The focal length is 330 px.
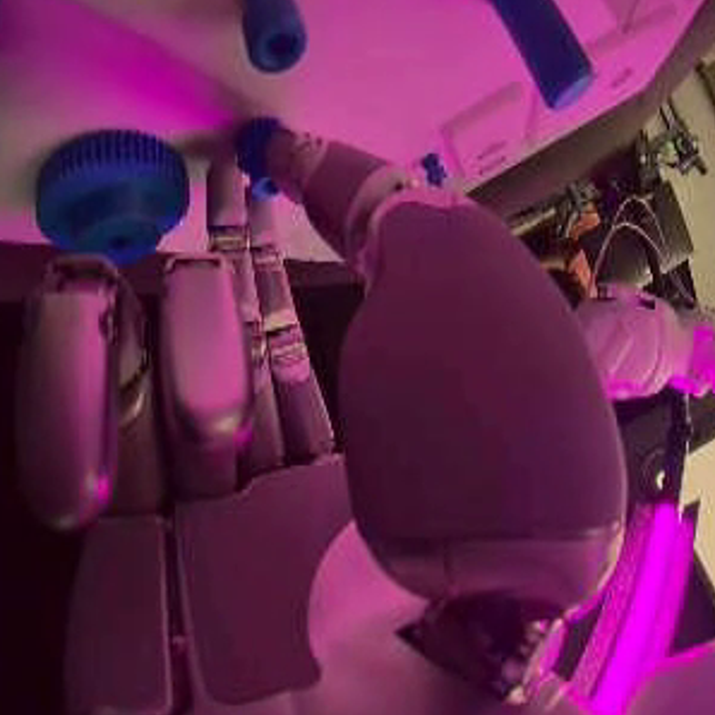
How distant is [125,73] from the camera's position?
0.183ft

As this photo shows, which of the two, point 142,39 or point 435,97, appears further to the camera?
point 435,97

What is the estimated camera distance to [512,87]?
0.140 m

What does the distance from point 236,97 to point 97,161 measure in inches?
1.91

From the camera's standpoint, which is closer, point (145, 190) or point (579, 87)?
point (579, 87)

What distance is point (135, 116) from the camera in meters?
0.072

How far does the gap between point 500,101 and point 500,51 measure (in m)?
0.049

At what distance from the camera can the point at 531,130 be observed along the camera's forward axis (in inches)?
8.16

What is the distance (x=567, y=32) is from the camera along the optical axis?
0.056 metres

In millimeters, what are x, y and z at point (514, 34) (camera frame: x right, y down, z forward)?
(46, -69, 65)

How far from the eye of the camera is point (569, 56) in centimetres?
5.7

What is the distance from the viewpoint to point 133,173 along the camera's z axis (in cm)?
8.3

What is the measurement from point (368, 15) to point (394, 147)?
0.100 metres

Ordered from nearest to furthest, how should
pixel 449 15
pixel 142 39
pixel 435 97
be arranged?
pixel 142 39
pixel 449 15
pixel 435 97

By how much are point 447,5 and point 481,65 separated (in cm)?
5.1

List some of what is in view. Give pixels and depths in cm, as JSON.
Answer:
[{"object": "blue gear", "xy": [111, 190], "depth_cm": 8.1}, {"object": "blue cylinder", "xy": [538, 29], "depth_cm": 6.0}, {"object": "small blue peg", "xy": [262, 140], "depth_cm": 10.1}]

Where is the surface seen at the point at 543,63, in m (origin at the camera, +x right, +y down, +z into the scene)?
(0.051, -0.059, 0.063)

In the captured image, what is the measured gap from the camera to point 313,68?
0.085 meters
